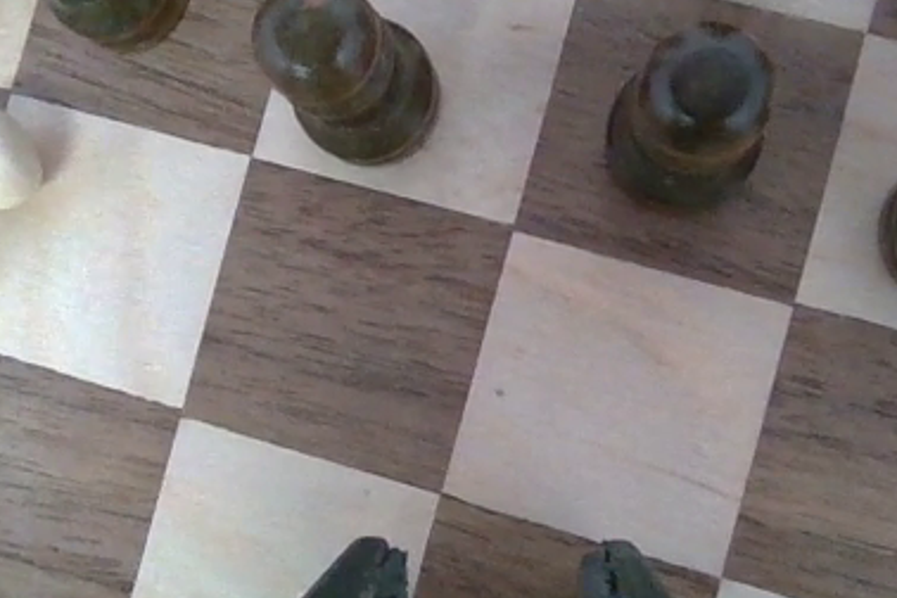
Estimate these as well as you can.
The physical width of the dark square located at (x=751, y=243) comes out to 3.0 cm.
